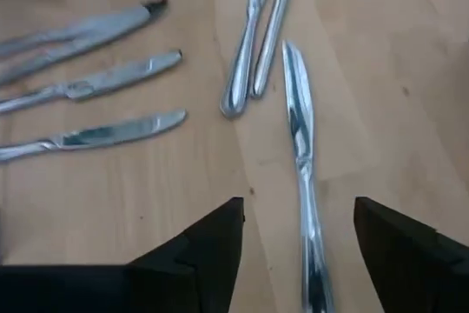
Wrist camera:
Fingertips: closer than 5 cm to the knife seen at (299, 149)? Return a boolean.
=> False
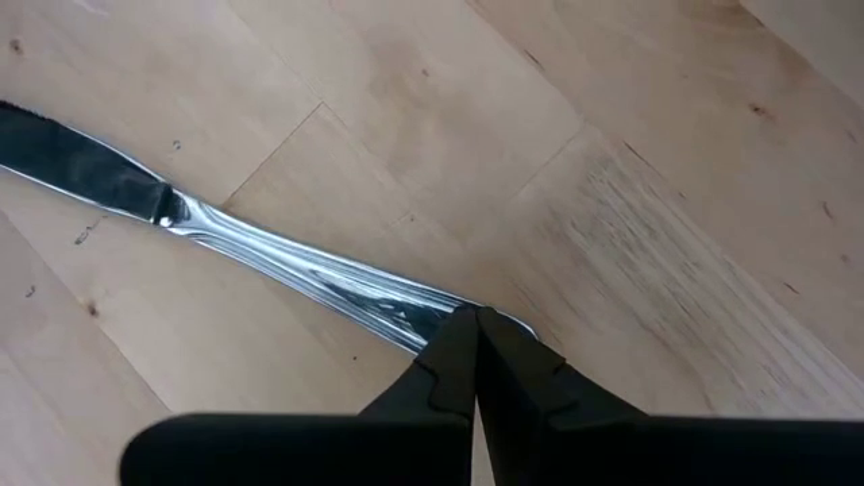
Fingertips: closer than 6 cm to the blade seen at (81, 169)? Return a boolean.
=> False
